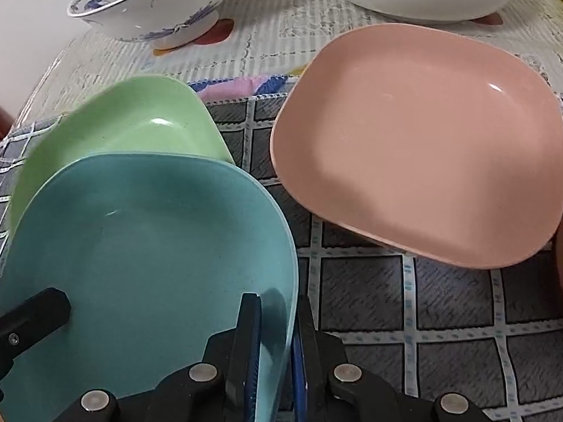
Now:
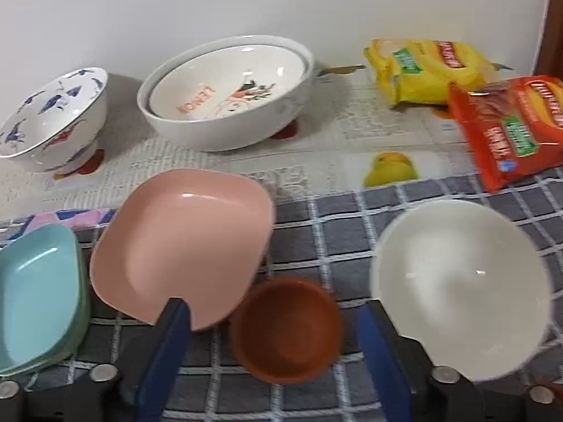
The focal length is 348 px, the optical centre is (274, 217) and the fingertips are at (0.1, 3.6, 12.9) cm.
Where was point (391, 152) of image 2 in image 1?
out of view
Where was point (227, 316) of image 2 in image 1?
[546, 243]
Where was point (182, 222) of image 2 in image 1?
[408, 98]
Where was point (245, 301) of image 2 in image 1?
out of view
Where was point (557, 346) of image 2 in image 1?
out of view
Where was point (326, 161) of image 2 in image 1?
[556, 58]
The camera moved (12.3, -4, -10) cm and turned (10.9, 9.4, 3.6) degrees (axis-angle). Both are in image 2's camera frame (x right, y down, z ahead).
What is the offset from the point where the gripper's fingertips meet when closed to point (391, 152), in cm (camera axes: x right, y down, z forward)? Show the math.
In image 1: out of view, so can't triangulate
Depth by eye ≈ 32.4 cm
Right of the camera ≈ 11.5 cm
Down from the camera ≈ -6.4 cm
Offset = (right, down, depth) - fingertips = (11.5, -6.4, 32.4) - (0.1, 3.6, 12.9) = (11.4, -10.0, 19.5) cm
Between the fingers? no
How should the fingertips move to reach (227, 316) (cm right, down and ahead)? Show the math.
In image 1: (546, 243)
Lens distortion: too large to triangulate
Depth by eye ≈ 21.9 cm
Right of the camera ≈ -3.1 cm
Down from the camera ≈ 6.4 cm
Offset = (right, down, depth) - fingertips = (-3.1, 6.4, 21.9) - (0.1, 3.6, 12.9) = (-3.2, 2.8, 9.0) cm
Between the fingers? no
